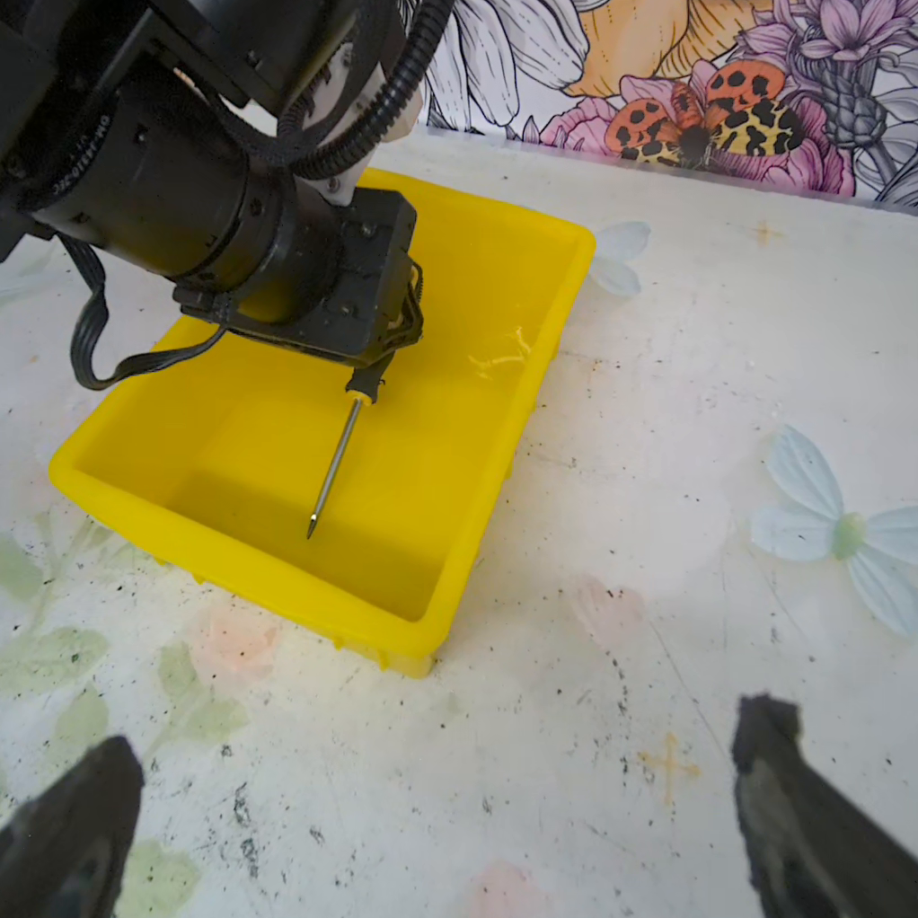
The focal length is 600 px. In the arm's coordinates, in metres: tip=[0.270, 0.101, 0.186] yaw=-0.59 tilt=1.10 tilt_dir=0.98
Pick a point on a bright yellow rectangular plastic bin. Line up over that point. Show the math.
Bright yellow rectangular plastic bin: at (192, 465)
Spot straight below the gripper: (434, 841)
Gap right in the image ~ -0.129 m
Gap up in the image ~ 0.160 m
Image right, in the arm's axes = (cos(yaw), sin(yaw)) = (cos(-0.59), sin(-0.59)) = (0.831, -0.556)
Image up, in the arm's axes = (-sin(yaw), cos(yaw)) = (0.556, 0.831)
Move = gap right * image right + gap up * image up = -0.129 * (0.831, -0.556) + 0.160 * (0.556, 0.831) = (-0.018, 0.205) m
Target = tip + move = (0.270, 0.101) + (-0.018, 0.205) = (0.252, 0.306) m
Distance to move = sqrt((-0.018)**2 + 0.205**2) = 0.206 m
Lined up to begin with (within 0.02 m)? 0.206 >= 0.02, so no
